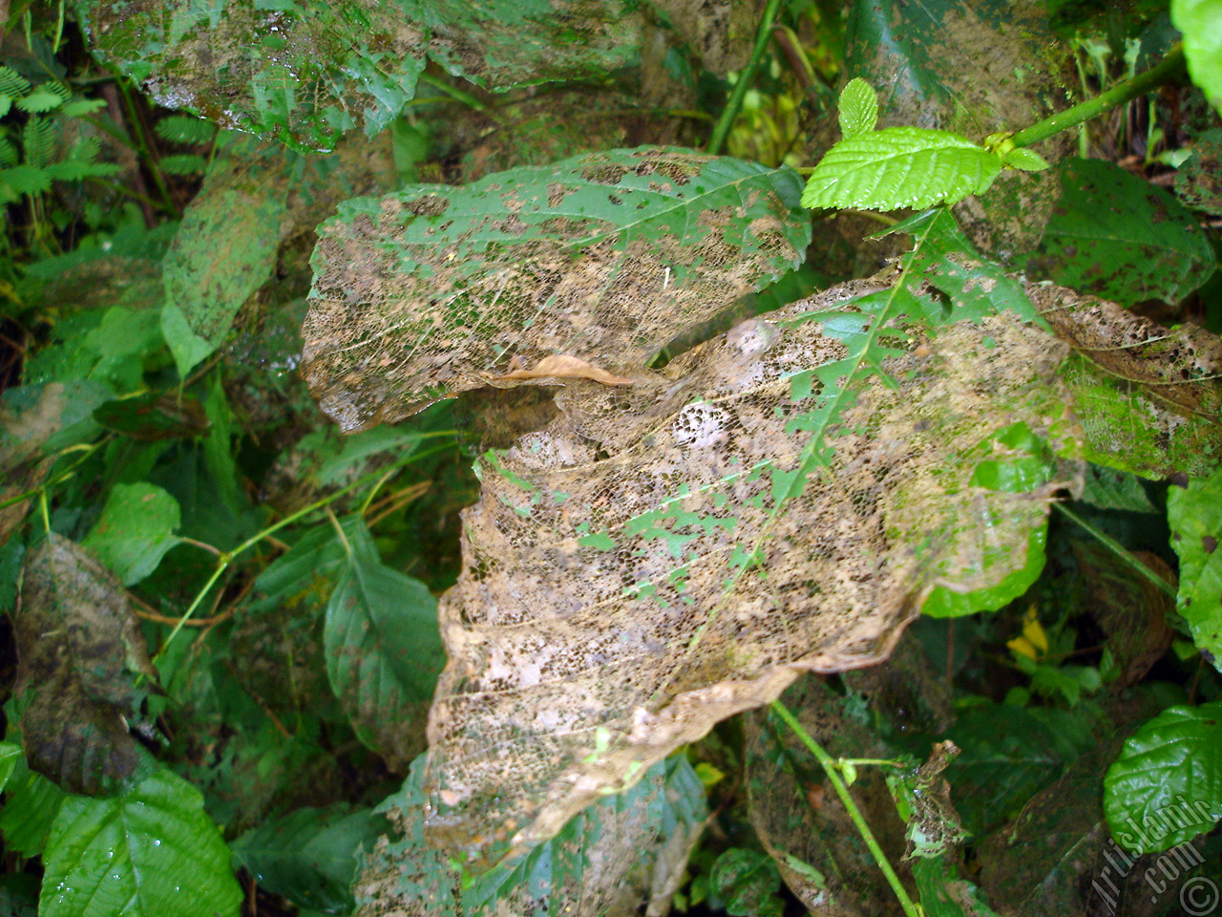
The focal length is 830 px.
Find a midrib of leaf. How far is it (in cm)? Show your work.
Pixel: (816, 441)
Opposite edges: (655, 698), (926, 225)
Span in the image = sqrt((926 - 655)^2 + (698 - 225)^2) = 545 px
True span ≈ 8.5 cm
Distance from the camera = focal length * true span / span in the image = 830 * 8.5 / 545 = 12.9 cm
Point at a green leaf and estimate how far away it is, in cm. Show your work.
Pixel: (537, 273)
Opposite edges: (302, 331), (797, 203)
Span in the image = sqrt((797 - 302)^2 + (331 - 203)^2) = 511 px
True span ≈ 8.4 cm
Distance from the camera = focal length * true span / span in the image = 830 * 8.4 / 511 = 13.6 cm
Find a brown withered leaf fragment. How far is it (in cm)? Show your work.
Pixel: (711, 554)
Opposite edges: (432, 735), (1043, 334)
Span in the image = sqrt((1043 - 432)^2 + (735 - 334)^2) = 731 px
True span ≈ 11.8 cm
Distance from the camera = focal length * true span / span in the image = 830 * 11.8 / 731 = 13.4 cm
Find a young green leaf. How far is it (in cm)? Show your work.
Pixel: (382, 650)
Opposite edges: (362, 524), (396, 764)
Span in the image = sqrt((396 - 362)^2 + (764 - 524)^2) = 242 px
True span ≈ 5.5 cm
Distance from the camera = focal length * true span / span in the image = 830 * 5.5 / 242 = 18.9 cm
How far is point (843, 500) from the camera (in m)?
0.132
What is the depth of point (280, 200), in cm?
18.7
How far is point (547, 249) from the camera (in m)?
0.135
